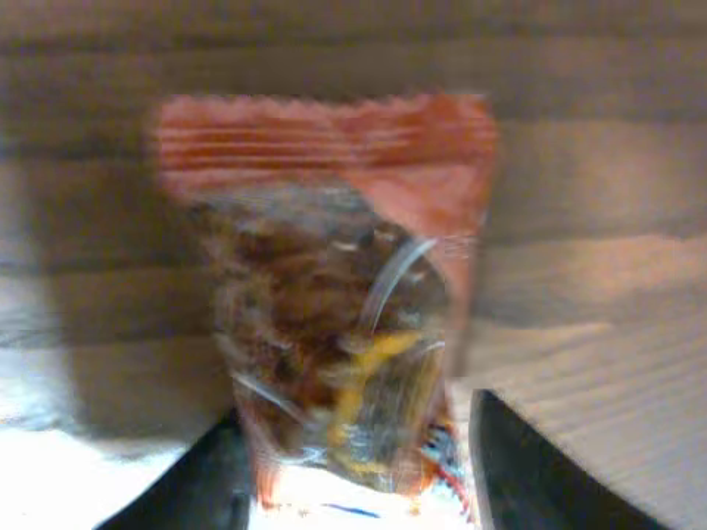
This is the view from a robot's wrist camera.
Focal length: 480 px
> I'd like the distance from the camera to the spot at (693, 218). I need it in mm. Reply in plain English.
That's 105 millimetres.
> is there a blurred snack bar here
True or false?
true
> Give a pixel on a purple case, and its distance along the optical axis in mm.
This image doesn't seem to have a purple case in it.
